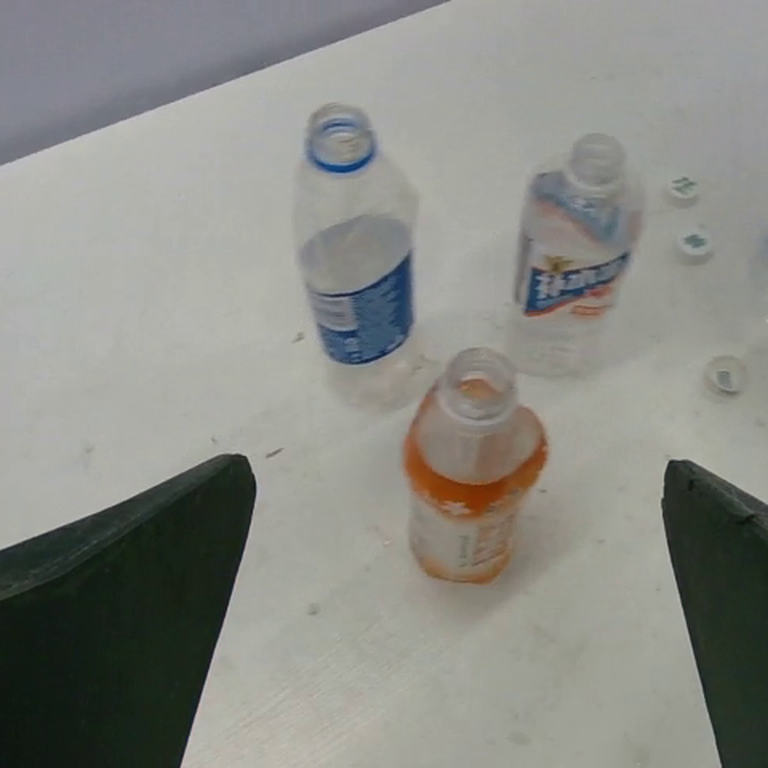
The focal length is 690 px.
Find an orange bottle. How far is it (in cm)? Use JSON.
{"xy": [476, 447], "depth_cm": 27.2}
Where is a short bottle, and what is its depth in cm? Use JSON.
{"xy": [584, 192], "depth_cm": 36.0}
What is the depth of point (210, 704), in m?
0.399
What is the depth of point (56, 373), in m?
0.487
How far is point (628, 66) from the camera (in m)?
0.676
